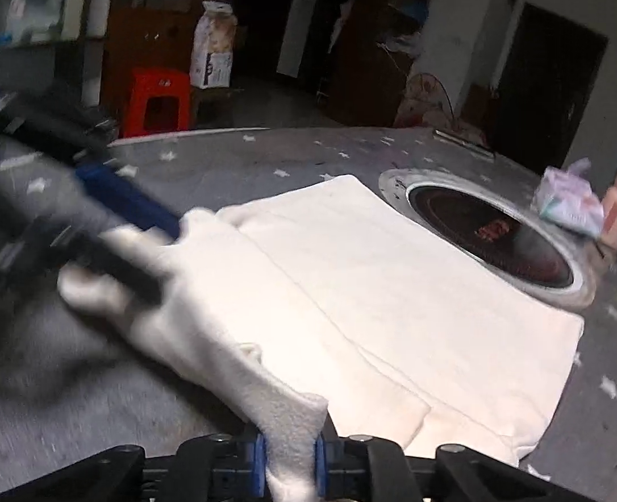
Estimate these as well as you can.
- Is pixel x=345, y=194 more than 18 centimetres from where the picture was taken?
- Yes
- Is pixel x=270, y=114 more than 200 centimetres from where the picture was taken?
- Yes
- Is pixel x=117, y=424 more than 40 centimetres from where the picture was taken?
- No
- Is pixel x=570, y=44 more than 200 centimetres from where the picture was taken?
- Yes
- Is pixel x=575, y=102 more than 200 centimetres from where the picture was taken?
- Yes
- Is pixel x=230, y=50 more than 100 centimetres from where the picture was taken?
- Yes
